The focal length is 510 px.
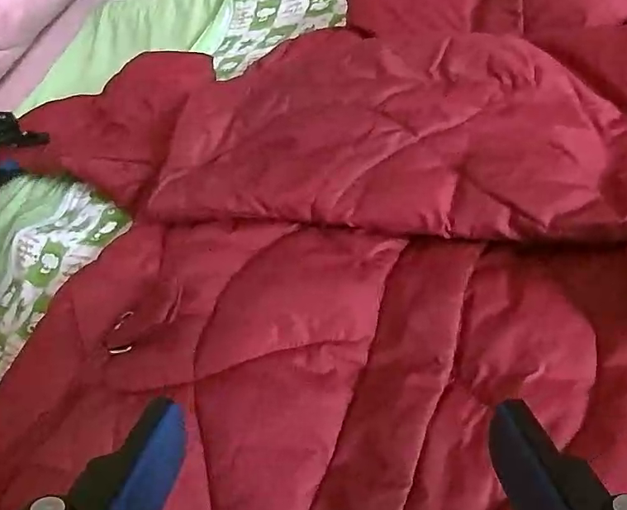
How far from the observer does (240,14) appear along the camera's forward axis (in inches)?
23.71

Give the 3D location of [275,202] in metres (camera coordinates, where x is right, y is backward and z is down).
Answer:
(-0.021, -0.284, -0.029)

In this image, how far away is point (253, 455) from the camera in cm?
21.2

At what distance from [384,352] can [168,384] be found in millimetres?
110

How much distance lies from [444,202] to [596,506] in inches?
7.41

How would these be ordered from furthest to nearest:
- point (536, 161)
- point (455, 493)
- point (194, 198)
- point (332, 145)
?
point (194, 198), point (332, 145), point (536, 161), point (455, 493)

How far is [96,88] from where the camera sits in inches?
26.99

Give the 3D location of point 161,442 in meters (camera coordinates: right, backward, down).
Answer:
(-0.032, -0.097, 0.039)

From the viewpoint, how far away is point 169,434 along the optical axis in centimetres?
10.2

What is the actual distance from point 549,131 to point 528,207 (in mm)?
57

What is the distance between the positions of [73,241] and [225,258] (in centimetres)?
21.5

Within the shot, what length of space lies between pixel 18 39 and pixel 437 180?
26.90 inches

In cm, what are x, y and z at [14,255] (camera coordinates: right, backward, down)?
(-29.7, -44.3, -0.1)

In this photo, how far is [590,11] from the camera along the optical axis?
12.22 inches

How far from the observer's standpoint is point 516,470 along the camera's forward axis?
91 mm

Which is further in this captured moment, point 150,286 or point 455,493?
point 150,286

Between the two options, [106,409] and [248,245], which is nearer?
[106,409]

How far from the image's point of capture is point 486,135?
253mm

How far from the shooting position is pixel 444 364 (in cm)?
20.8

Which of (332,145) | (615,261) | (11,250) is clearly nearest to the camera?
(615,261)

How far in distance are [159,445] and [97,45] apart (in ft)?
2.67

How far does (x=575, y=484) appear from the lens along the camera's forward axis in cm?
7.4

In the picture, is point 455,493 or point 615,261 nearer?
point 455,493
